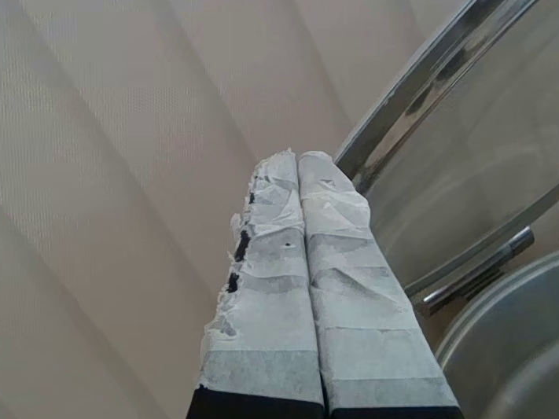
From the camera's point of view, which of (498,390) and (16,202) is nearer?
(16,202)

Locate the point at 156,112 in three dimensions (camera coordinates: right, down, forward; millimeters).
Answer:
(-75, -59, 305)

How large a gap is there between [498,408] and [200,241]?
243 mm

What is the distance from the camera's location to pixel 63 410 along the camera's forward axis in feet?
1.075

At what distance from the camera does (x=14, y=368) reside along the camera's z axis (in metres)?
0.308

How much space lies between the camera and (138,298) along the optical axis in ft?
1.086

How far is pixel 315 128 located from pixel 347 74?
43mm

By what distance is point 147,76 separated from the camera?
298 millimetres

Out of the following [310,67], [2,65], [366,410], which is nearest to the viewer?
[366,410]

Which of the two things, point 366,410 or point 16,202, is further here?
point 16,202

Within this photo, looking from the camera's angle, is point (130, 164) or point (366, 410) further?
point (130, 164)

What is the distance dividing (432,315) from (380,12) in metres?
0.218

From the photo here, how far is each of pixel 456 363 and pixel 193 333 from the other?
0.182 meters

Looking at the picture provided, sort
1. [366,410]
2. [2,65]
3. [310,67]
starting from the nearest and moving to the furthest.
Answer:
1. [366,410]
2. [2,65]
3. [310,67]

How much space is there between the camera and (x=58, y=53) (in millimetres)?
276

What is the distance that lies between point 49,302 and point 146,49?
0.165m

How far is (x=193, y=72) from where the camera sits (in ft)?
1.013

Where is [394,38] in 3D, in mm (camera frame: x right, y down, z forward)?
(79, -119, 358)

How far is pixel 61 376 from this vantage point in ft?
1.057

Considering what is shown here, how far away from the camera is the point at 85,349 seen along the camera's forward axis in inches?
12.77

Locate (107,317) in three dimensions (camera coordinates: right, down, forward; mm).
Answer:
(-111, 70, 325)

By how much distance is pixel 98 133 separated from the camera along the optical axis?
0.968ft

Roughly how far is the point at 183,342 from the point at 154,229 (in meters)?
0.085
